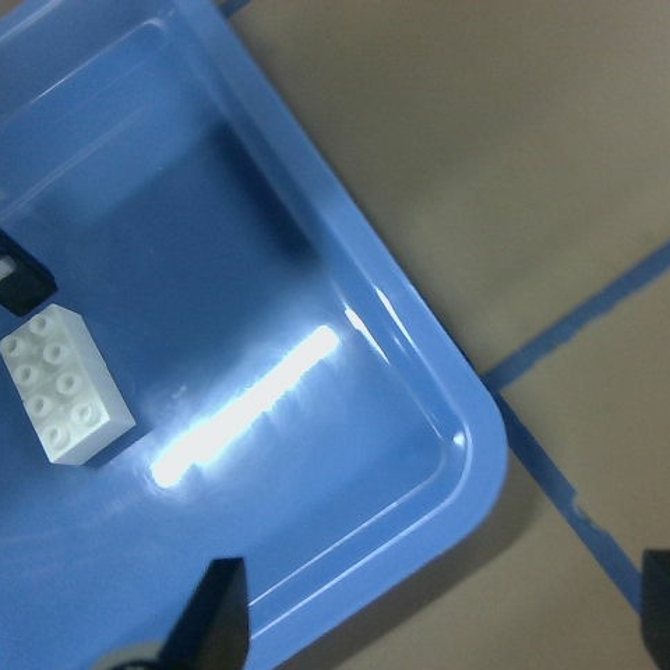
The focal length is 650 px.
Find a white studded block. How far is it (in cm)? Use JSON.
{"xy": [74, 405], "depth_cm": 29.7}
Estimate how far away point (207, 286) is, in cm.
31.5
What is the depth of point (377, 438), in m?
0.28
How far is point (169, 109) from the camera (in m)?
0.34
